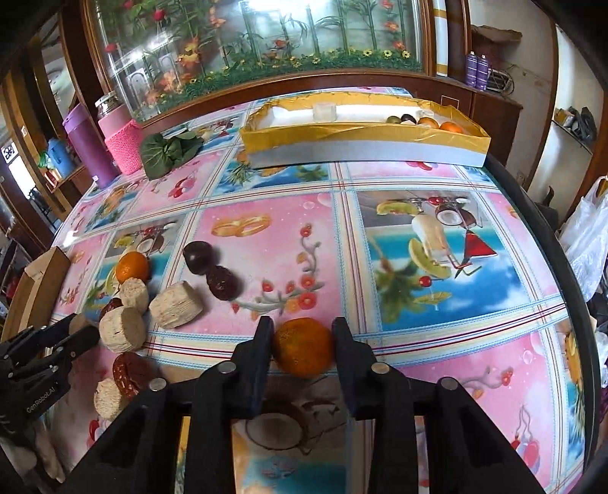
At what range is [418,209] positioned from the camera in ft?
0.582

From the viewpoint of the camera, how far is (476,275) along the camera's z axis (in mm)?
133

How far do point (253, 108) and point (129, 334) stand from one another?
45.5cm

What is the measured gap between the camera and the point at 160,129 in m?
1.023

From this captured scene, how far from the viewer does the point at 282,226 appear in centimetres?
18.8

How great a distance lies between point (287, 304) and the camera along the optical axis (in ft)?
0.476

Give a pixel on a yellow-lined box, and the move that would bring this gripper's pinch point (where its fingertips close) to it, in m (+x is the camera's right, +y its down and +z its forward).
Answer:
[364, 135], offset (0.063, -0.163, 0.073)

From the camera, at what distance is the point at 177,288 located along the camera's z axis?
0.441 feet

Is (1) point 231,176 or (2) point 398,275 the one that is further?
(1) point 231,176

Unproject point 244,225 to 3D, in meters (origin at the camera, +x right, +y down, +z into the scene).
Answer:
(-0.049, -0.031, 0.195)

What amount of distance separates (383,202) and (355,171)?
55mm

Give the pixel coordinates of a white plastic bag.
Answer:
(587,235)

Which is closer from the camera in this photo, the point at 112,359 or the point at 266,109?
the point at 112,359

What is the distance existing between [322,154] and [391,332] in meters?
0.189

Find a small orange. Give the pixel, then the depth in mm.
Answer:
[303, 346], 105 mm

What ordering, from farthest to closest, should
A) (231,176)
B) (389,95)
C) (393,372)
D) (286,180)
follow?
(389,95) > (231,176) > (286,180) > (393,372)

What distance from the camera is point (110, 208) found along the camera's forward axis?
29.3cm

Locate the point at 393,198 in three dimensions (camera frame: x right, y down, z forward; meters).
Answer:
(0.082, -0.056, 0.189)

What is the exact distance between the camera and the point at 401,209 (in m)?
0.180

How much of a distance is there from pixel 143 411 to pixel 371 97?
452 mm
